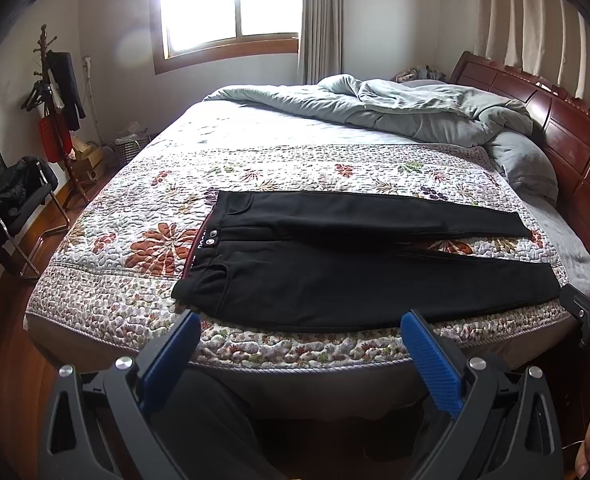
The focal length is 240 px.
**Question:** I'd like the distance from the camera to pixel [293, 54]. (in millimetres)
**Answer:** 1722 mm.

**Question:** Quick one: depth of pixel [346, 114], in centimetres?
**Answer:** 107.8 cm.

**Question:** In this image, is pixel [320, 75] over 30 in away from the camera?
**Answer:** Yes.

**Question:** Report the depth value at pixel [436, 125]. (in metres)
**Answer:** 0.845 m.

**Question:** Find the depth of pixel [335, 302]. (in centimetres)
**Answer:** 38.3 cm.

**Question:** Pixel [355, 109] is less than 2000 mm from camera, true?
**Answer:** Yes.

